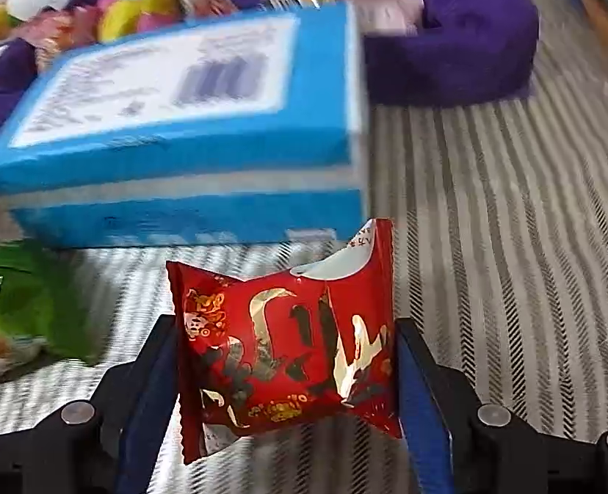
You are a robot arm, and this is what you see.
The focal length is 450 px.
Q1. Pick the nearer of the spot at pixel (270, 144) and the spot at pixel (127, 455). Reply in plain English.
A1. Looking at the spot at pixel (270, 144) and the spot at pixel (127, 455), what sits nearer the lens is the spot at pixel (127, 455).

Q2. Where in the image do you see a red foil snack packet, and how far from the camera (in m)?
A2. (289, 351), 0.10 m

